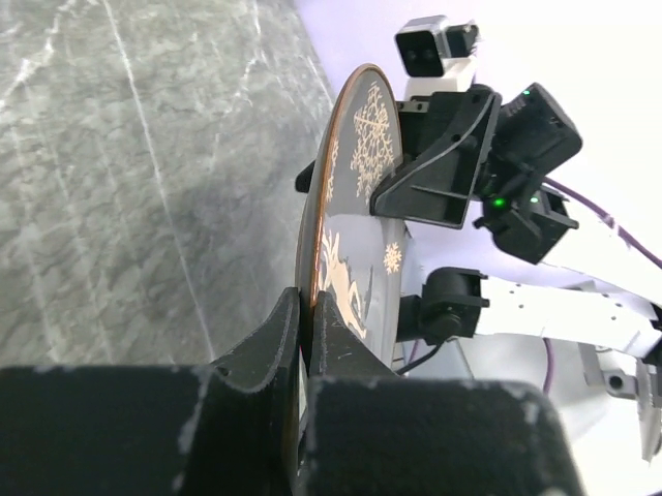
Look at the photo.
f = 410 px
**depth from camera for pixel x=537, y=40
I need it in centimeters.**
Approximately 59.2 centimeters

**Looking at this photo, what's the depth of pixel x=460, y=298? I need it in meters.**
Approximately 0.492 meters

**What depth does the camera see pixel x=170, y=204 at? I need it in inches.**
Approximately 12.4 inches

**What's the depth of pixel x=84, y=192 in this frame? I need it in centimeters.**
Approximately 25.7 centimeters

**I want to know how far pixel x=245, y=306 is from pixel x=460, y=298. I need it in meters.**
Approximately 0.268 meters

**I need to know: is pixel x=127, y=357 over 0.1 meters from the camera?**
Yes

